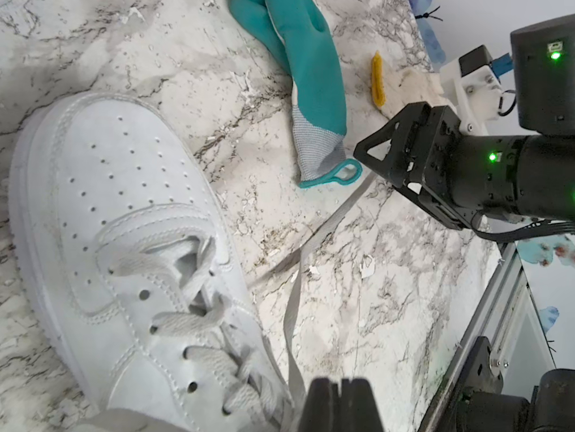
Q1. Assuming the teal glove located at 271,5 and the shoe located at 139,297 were identical in real size, which would cover more pixels, the shoe located at 139,297 or the teal glove located at 271,5?
A1. The shoe.

Q2. Which of the shoe located at 139,297 or the teal glove located at 271,5 could a straight wire from the camera reach only using the longer length?
A2. The teal glove.

Q3. On the horizontal interval spanning the centers of the teal glove located at 271,5 and the shoe located at 139,297, which end, right or left, is the shoe located at 139,297 at?
A3. Left.

Q4. With x counting up from the image's left edge, would assigning the shoe located at 139,297's x to the teal glove located at 271,5 by mistake give an x that is too large or too small?
A4. Too small.

